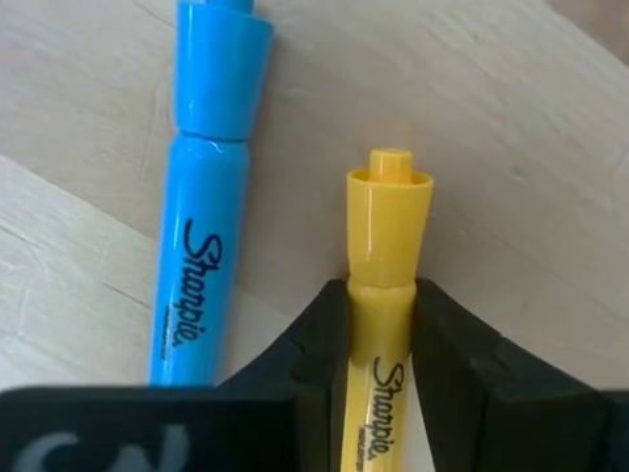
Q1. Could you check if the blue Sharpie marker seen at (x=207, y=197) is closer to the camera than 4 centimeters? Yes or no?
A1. No

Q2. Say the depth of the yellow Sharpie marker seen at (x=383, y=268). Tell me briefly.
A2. Looks like 9.2 centimeters.

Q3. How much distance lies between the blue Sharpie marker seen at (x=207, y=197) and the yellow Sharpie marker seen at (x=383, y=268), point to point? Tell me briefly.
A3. Close to 4.0 centimeters.

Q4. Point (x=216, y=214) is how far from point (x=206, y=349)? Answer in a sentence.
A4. I'd say 3.3 centimeters.

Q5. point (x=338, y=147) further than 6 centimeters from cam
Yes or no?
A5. Yes

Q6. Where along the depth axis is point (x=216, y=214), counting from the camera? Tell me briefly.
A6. 8.8 centimeters from the camera.

